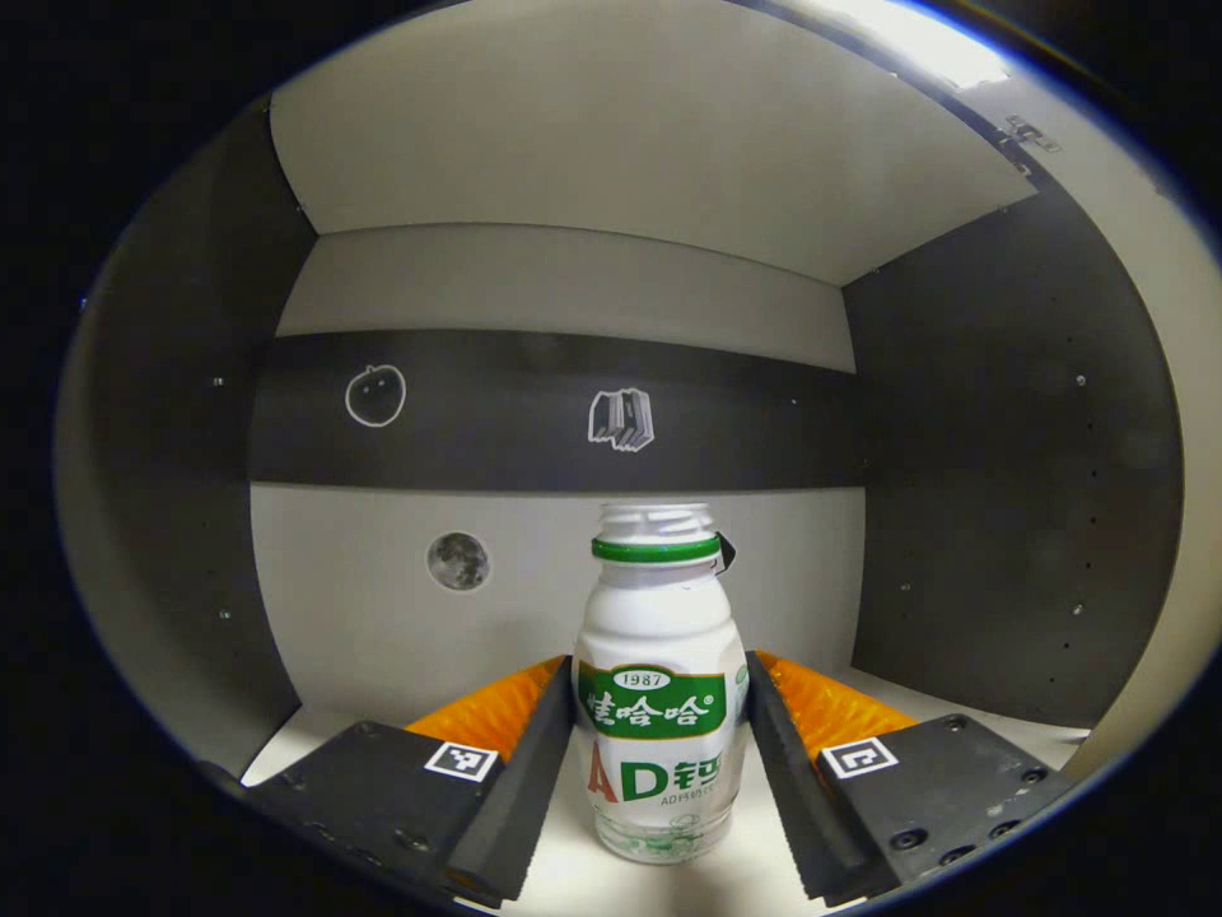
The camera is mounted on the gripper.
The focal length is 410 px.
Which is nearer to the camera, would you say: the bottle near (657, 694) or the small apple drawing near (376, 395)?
the bottle
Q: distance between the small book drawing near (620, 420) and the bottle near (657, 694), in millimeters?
198 mm
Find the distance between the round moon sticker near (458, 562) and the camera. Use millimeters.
226 mm
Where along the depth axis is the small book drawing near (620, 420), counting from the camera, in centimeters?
26.3 cm
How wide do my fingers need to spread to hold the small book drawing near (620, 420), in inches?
1.7 in
